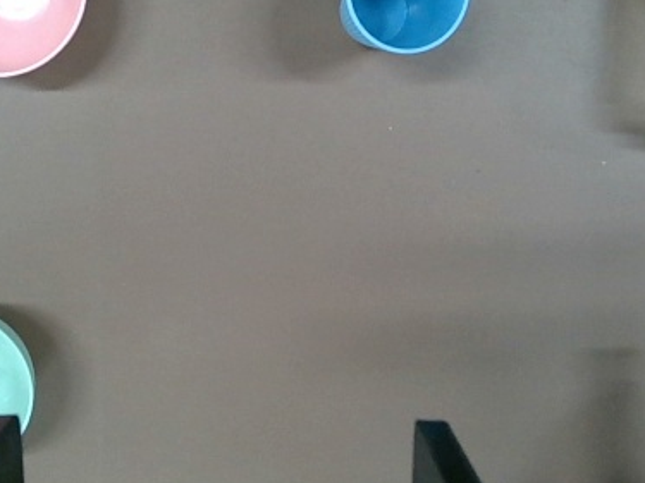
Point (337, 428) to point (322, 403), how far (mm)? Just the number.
28
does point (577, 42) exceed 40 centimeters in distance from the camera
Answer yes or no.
yes
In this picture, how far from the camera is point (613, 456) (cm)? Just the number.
64.4
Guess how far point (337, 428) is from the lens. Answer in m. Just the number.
0.602
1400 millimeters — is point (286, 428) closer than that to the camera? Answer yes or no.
yes
